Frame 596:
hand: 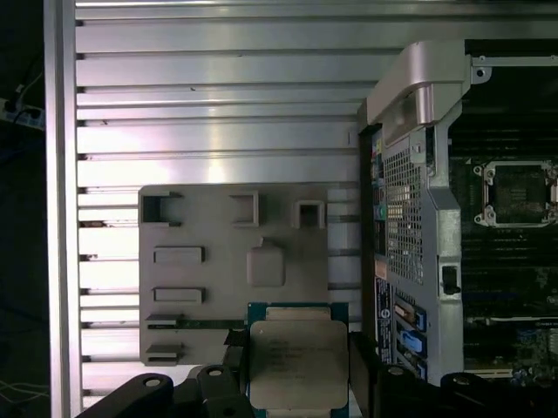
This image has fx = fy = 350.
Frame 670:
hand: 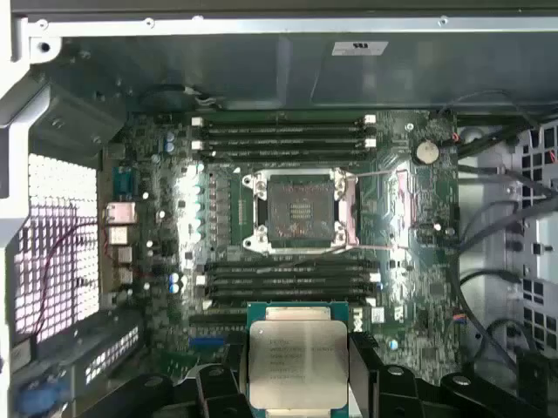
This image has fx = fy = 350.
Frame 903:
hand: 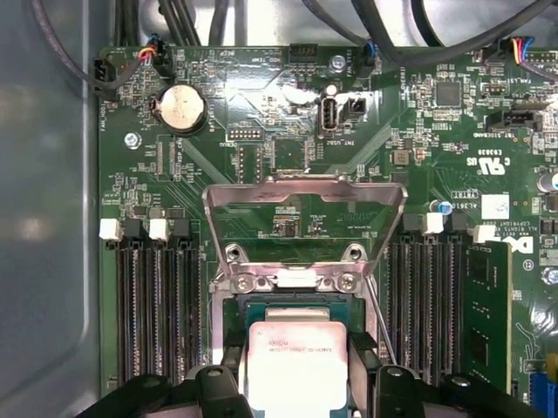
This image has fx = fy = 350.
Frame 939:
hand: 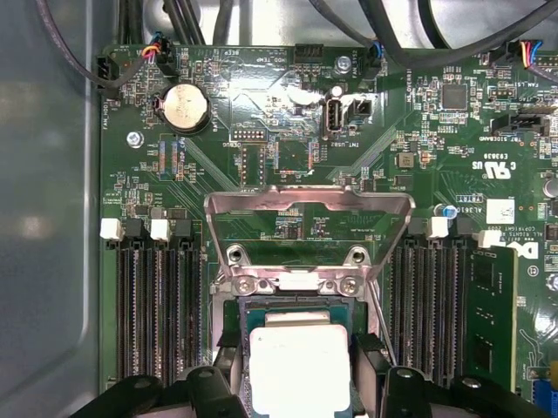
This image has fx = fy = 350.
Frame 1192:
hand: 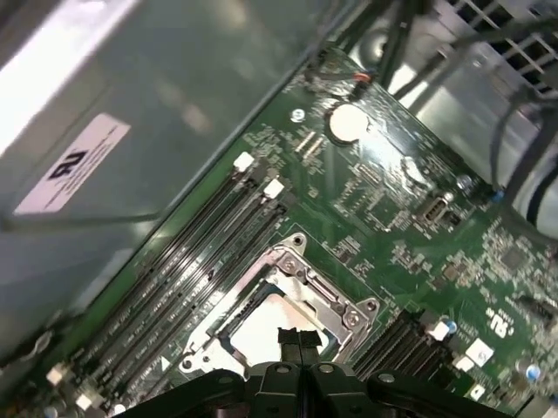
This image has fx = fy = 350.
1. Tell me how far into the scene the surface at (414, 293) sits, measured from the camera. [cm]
19.8 centimeters
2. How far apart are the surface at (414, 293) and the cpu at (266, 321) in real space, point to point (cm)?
8.7 centimeters
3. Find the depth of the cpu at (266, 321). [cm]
18.9 centimeters
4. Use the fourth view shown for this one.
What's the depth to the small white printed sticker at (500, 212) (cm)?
16.0 centimeters
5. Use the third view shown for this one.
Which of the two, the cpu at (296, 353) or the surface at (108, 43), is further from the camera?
the surface at (108, 43)
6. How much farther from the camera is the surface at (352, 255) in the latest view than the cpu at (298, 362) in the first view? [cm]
5.3 centimeters
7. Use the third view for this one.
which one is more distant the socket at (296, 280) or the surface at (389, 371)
the socket at (296, 280)
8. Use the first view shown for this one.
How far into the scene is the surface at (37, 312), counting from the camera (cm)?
120.2 centimeters
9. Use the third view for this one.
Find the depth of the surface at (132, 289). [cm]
15.8 centimeters
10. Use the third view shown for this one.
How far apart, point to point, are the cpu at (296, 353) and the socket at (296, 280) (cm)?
3.1 centimeters
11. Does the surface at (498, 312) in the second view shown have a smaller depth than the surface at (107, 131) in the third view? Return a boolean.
false
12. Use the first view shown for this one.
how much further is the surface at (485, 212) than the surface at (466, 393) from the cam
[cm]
28.8 centimeters
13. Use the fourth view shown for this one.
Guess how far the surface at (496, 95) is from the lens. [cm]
16.0 centimeters
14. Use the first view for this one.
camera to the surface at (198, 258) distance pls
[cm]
38.5 centimeters
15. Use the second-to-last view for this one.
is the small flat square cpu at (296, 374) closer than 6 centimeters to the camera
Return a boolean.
false
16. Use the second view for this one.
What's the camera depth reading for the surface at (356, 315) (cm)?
33.6 centimeters
